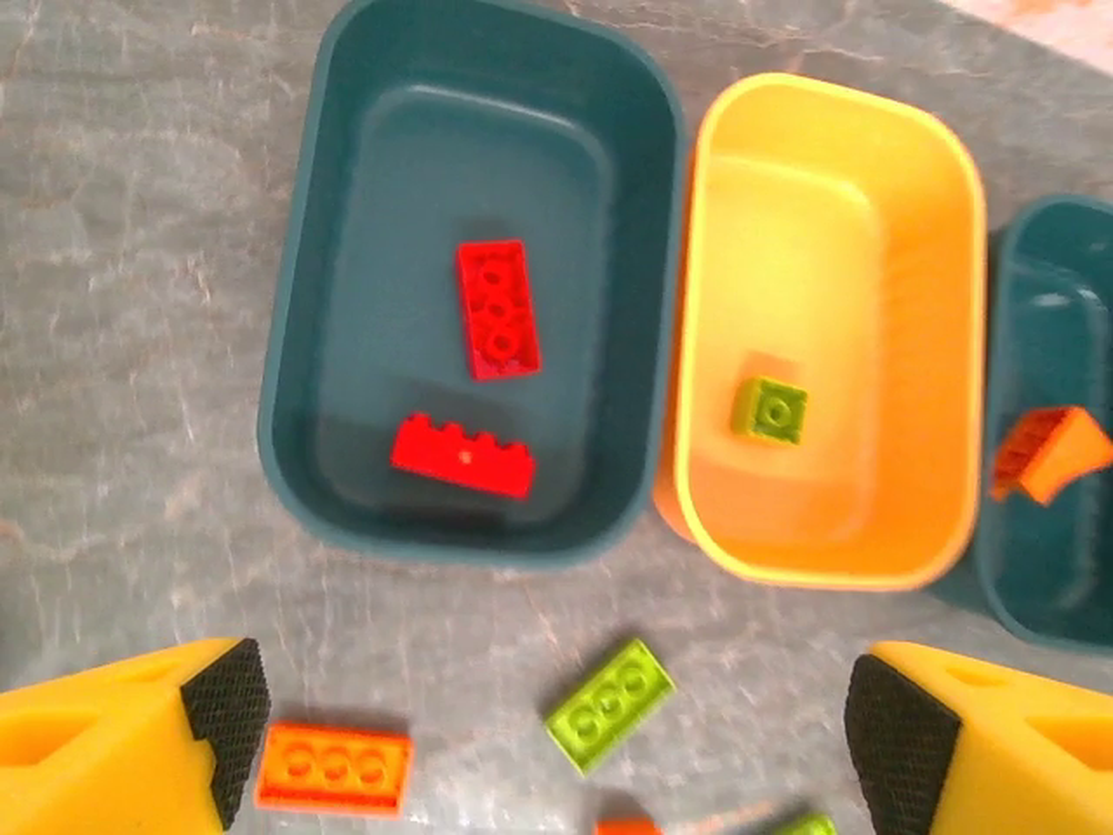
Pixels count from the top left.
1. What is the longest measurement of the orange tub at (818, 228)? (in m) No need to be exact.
I'd say 0.24 m.
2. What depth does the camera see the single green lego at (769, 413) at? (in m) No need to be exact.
I'd say 0.36 m.
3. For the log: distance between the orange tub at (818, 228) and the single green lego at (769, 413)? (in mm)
122 mm
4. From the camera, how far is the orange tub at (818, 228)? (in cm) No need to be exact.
40 cm.
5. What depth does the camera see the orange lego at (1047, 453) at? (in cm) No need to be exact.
Maybe 39 cm.
